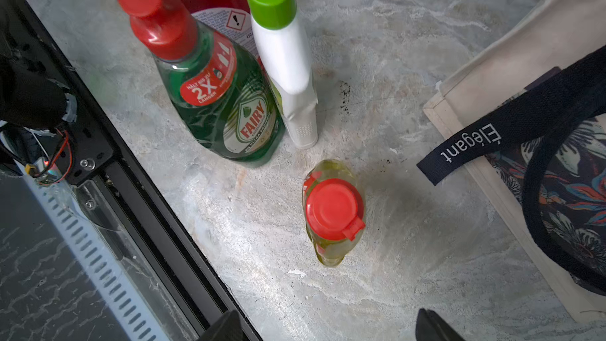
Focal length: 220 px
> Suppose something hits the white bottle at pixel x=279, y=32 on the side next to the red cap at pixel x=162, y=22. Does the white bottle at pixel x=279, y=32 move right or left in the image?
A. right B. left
A. right
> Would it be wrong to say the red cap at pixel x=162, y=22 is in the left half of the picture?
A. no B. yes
A. no
